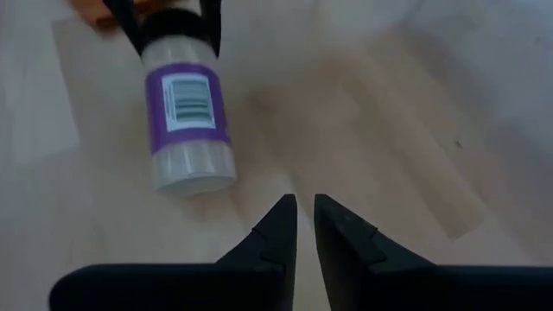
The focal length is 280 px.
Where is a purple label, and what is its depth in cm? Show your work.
Position in the image: (187, 119)
Endpoints: (147, 111), (222, 100)
Apparent span = sqrt((222 - 147)^2 + (111 - 100)^2) = 76 px
True span ≈ 4.4 cm
Depth = focal length * true span / apparent span = 280 * 4.4 / 76 = 16.2 cm
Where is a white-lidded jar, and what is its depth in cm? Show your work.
Position in the image: (193, 156)
Endpoints: (148, 118), (223, 111)
Apparent span = sqrt((223 - 148)^2 + (118 - 111)^2) = 75 px
True span ≈ 4.4 cm
Depth = focal length * true span / apparent span = 280 * 4.4 / 75 = 16.4 cm
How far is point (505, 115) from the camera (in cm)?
25.5
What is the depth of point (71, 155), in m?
0.206
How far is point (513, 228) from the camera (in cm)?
21.1
